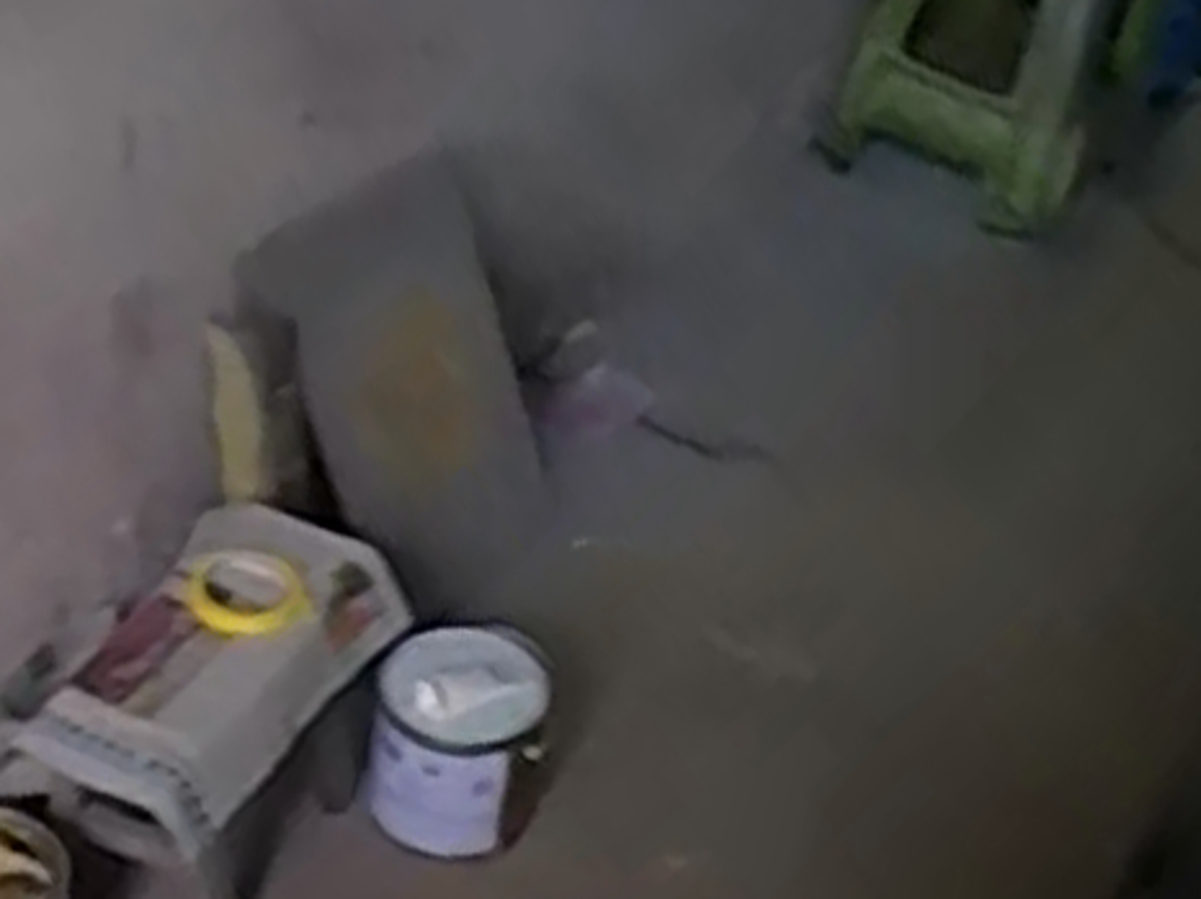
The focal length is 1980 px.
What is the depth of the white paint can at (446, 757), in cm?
182.9
